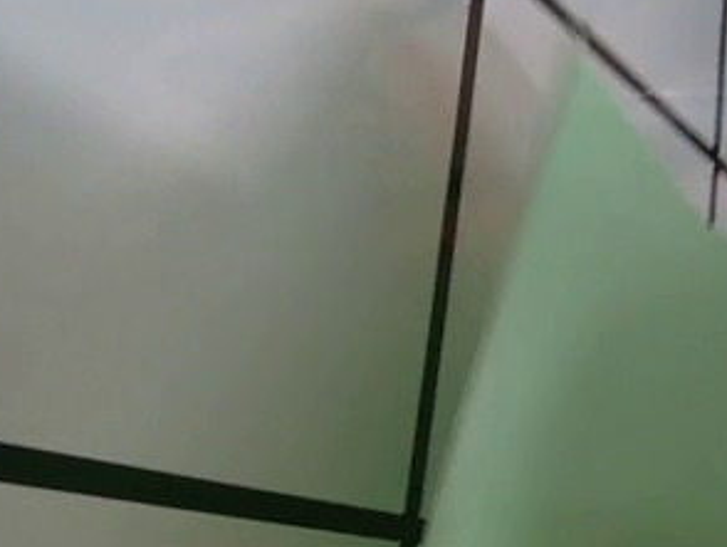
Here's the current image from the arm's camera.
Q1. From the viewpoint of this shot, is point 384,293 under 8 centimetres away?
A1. No.

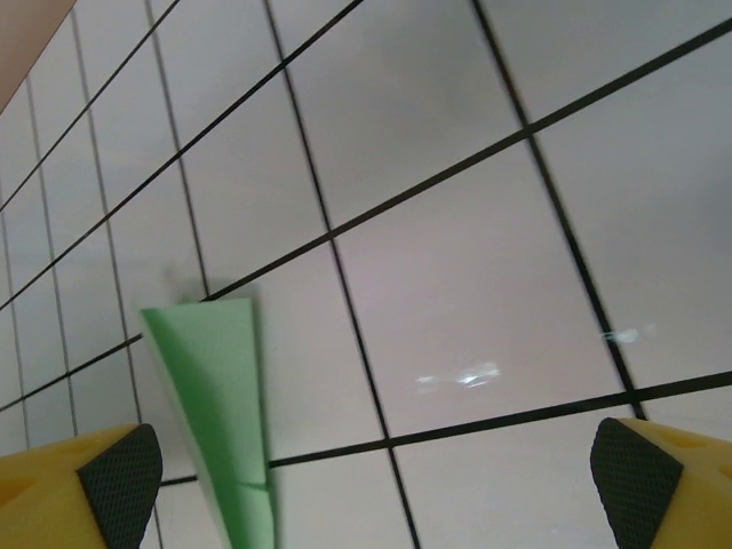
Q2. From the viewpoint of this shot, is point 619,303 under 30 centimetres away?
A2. Yes.

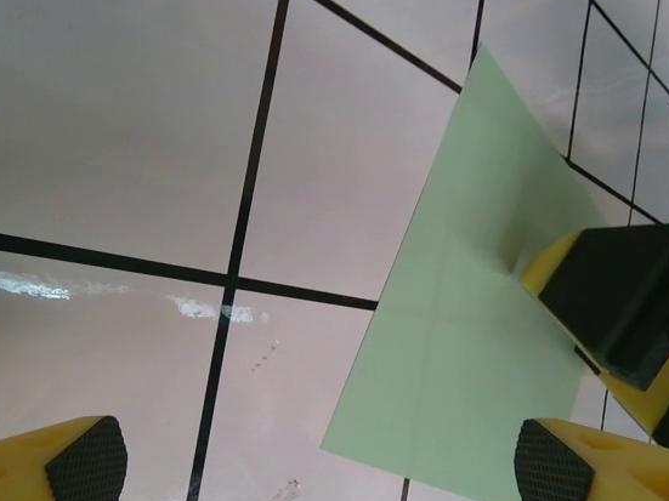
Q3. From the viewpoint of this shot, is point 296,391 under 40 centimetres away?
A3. Yes.

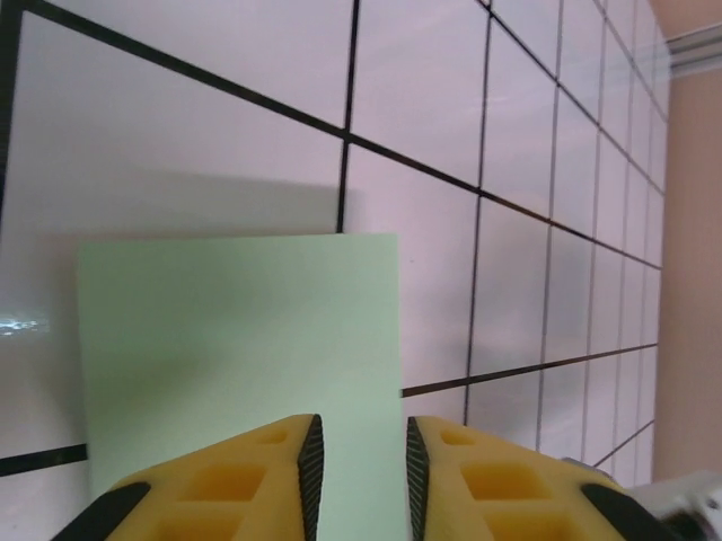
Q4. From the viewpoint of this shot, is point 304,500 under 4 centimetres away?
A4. No.

